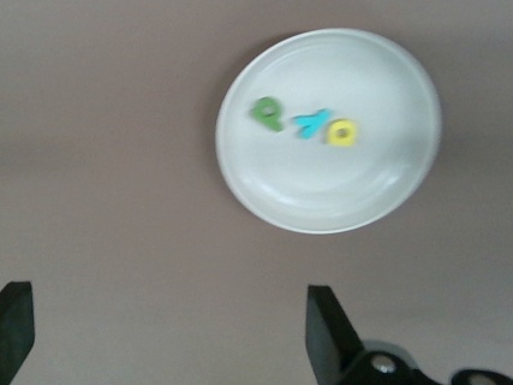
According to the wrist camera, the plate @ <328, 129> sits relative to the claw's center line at 25 mm up.
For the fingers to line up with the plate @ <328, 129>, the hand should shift 130 mm right.
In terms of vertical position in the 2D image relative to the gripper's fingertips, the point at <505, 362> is further down.
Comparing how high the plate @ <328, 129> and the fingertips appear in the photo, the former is higher.
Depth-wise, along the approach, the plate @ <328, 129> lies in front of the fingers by 278 mm.
